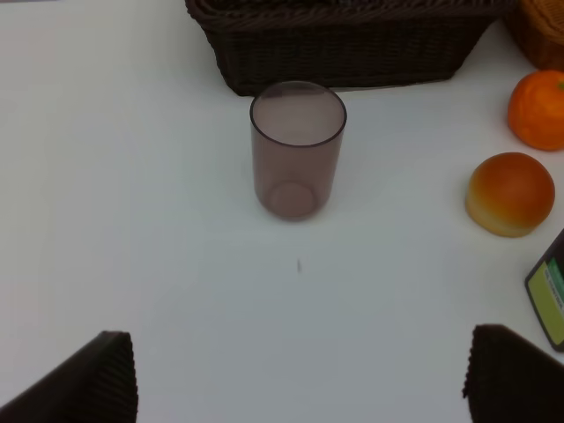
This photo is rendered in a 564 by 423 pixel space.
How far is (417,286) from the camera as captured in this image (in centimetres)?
40.3

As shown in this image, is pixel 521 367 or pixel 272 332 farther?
pixel 272 332

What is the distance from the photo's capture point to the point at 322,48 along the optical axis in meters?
0.477

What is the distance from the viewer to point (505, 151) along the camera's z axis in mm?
495

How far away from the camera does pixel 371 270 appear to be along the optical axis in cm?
41.0

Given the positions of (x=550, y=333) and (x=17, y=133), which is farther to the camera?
(x=17, y=133)

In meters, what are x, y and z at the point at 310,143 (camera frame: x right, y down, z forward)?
(0.018, -0.055, 0.403)

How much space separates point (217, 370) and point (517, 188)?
0.837ft

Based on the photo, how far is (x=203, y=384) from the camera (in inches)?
13.76

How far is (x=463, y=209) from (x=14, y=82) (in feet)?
1.424

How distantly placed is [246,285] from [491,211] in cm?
19.7

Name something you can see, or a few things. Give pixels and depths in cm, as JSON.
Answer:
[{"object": "purplish cup", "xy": [297, 149], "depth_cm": 35.2}]

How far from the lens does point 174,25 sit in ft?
1.920

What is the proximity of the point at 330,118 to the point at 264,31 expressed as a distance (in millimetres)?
116

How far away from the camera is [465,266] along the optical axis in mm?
416

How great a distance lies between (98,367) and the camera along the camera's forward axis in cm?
10.2

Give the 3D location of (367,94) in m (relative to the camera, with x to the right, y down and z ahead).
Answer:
(0.081, -0.120, 0.533)
